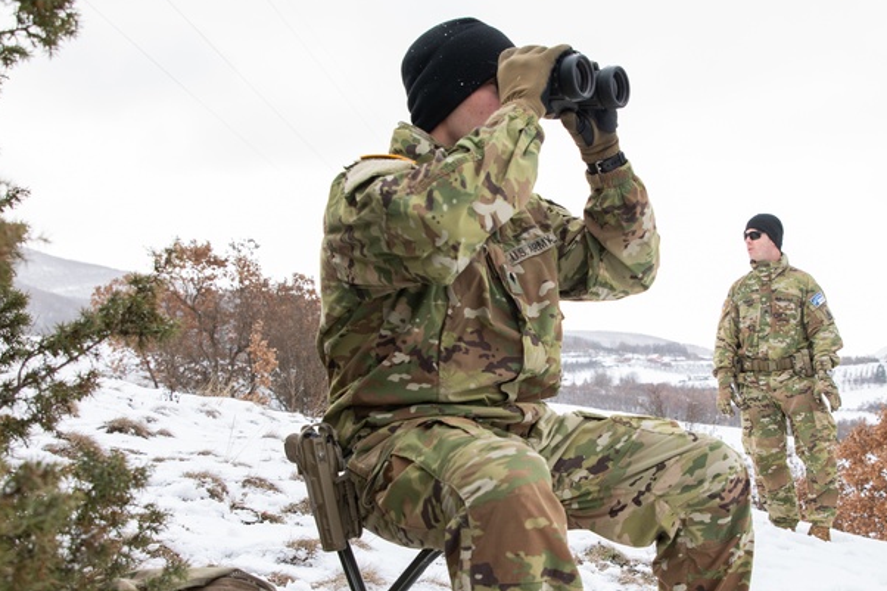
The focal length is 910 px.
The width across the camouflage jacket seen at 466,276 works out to 0.6 metres.
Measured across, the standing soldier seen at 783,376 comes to 0.6 metres.
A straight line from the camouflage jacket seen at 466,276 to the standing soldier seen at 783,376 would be 3.3 metres long.
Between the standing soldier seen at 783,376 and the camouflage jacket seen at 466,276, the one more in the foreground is the camouflage jacket.
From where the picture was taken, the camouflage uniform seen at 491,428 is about 1.5 metres away.
